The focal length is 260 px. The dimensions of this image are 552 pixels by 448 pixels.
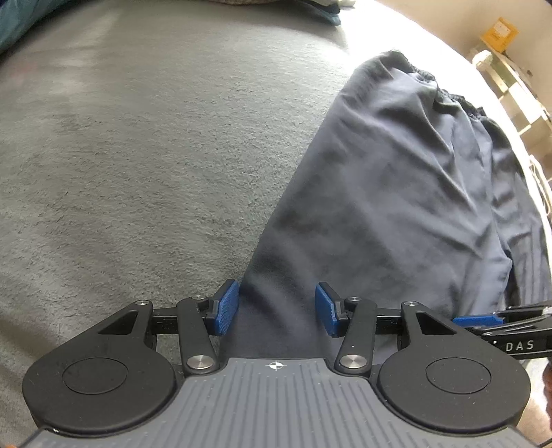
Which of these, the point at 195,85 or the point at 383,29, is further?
the point at 383,29

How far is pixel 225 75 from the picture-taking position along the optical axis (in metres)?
0.20

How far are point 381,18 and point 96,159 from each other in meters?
0.69

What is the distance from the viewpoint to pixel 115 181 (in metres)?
0.15

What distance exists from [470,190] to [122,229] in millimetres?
361

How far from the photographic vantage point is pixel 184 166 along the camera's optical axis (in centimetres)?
17.0

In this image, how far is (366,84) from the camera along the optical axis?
0.25m

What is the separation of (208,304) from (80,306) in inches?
3.80

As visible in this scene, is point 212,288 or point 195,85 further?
point 195,85

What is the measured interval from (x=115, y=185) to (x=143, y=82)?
0.10 m

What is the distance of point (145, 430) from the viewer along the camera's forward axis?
0.04 metres

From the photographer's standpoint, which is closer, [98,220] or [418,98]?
[98,220]

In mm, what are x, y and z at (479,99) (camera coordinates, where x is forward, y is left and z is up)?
(460, -522, 343)

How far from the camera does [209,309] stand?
0.333 feet

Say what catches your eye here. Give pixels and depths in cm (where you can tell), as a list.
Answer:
- shorts [396, 193]: 21.3 cm
- gathered elastic waistband [445, 91]

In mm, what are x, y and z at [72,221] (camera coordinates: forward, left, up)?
(135, 139, 6)

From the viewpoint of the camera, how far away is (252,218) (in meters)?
0.17

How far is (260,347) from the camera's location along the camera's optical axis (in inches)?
5.88
